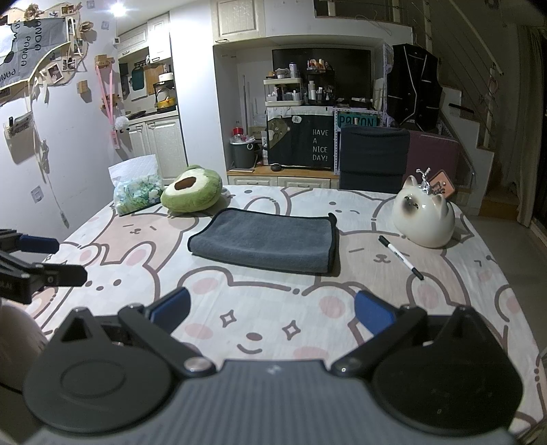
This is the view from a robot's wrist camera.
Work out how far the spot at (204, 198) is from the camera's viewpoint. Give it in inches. 25.1 in
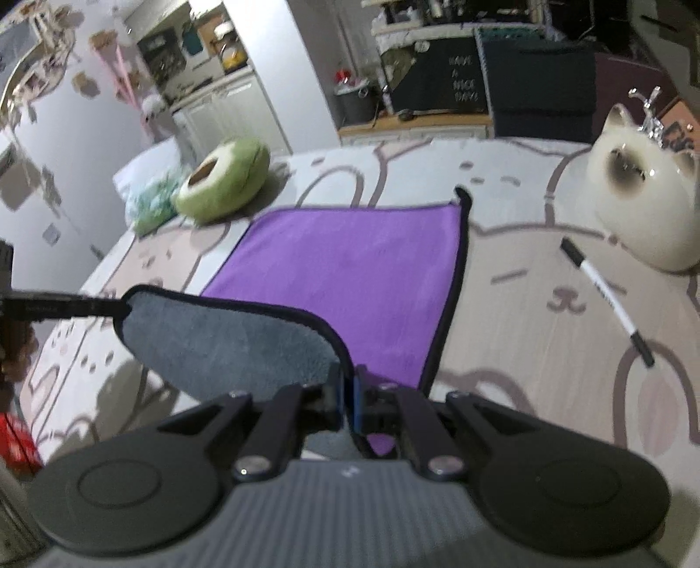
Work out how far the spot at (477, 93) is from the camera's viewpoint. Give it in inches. 61.0 in
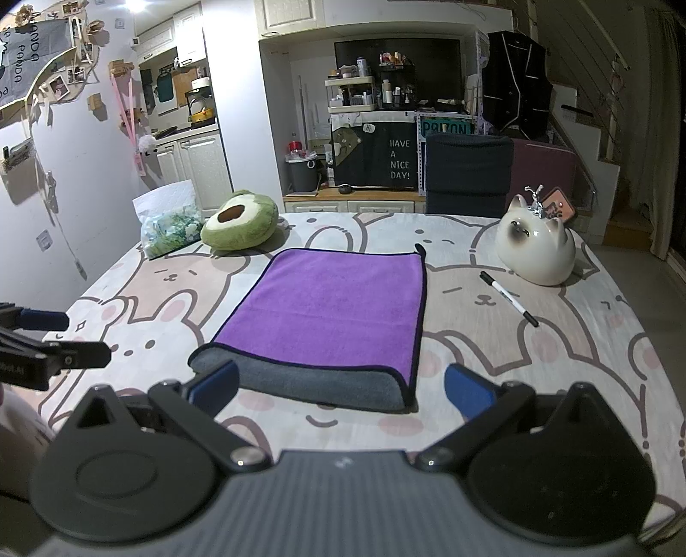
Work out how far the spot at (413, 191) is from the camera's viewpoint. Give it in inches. 86.6 in
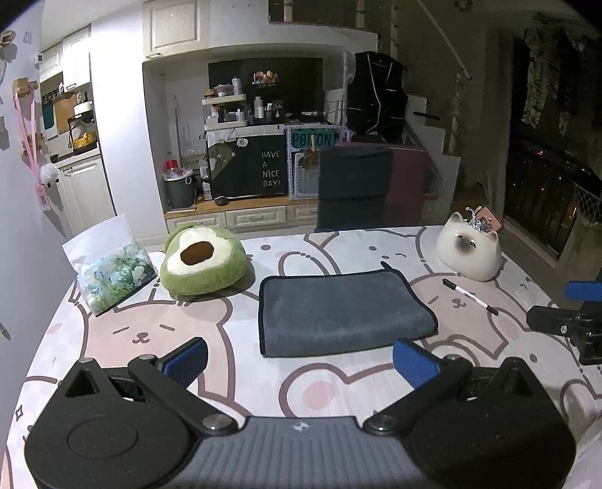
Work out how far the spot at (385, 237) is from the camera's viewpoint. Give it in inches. 28.2 in
